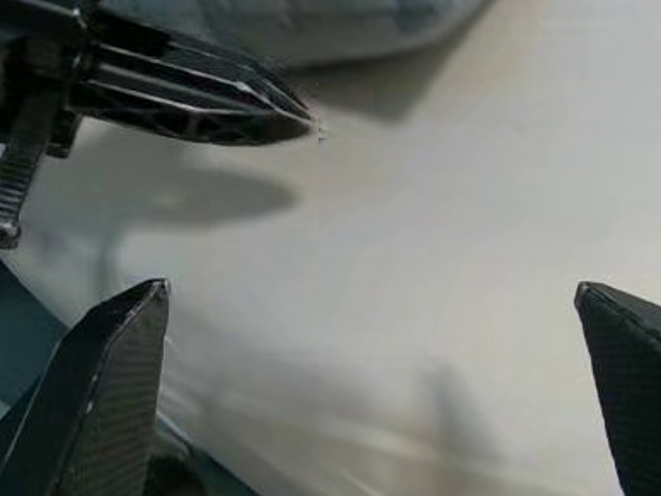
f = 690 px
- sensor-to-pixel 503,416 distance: 0.211 meters.
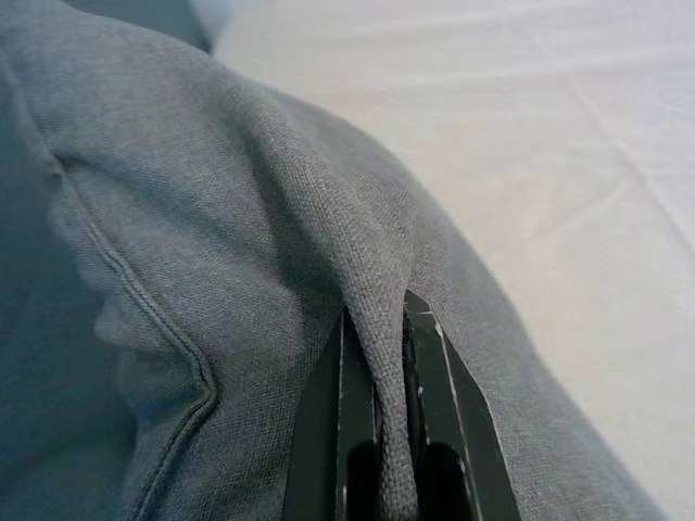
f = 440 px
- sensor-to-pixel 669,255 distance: 0.267 meters.
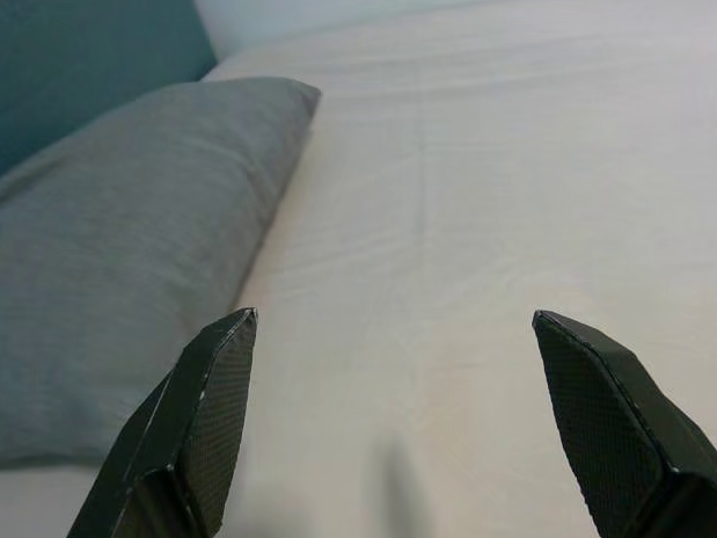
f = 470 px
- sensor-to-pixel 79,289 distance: 0.237 meters.
